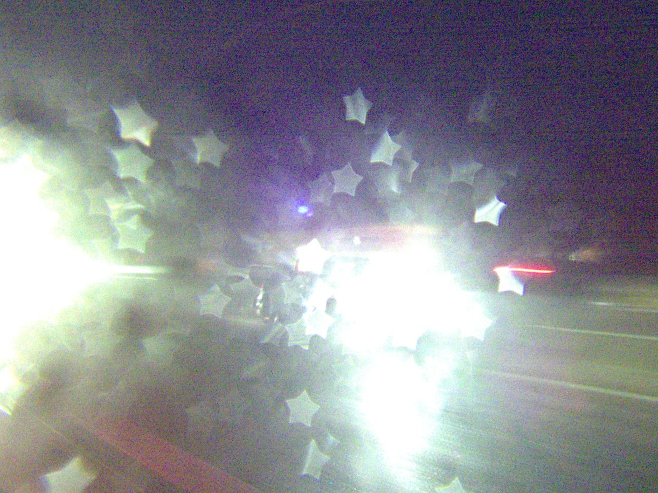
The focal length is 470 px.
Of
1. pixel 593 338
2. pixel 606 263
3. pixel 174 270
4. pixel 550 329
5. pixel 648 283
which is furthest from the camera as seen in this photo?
pixel 174 270

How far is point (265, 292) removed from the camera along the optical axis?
953 cm

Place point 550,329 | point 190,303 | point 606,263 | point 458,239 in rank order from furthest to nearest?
1. point 458,239
2. point 190,303
3. point 606,263
4. point 550,329

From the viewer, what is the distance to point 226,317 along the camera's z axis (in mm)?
11033

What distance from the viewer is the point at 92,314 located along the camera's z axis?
12.3 meters

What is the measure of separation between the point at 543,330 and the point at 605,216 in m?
62.6

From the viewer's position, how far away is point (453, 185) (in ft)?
231

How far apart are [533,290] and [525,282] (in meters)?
0.36

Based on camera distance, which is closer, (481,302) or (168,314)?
(168,314)

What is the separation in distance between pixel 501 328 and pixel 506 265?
19.6ft

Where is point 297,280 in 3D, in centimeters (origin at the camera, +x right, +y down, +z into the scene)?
(-63, 68, 946)

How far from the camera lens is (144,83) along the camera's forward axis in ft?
3.64

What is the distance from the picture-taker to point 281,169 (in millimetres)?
2284

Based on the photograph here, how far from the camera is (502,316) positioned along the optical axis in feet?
33.6

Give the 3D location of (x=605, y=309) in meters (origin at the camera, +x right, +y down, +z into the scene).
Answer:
(6.60, 1.45, 10.88)

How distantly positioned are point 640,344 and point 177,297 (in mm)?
14185

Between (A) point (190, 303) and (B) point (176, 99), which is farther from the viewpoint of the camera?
(A) point (190, 303)

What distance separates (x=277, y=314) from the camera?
9278 millimetres

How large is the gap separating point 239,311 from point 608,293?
9603mm

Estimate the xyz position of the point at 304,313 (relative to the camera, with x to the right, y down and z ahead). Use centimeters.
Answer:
(-46, 124, 880)

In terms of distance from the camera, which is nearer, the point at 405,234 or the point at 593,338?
the point at 593,338

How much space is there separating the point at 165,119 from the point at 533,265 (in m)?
14.0

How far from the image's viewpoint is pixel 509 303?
12602 mm
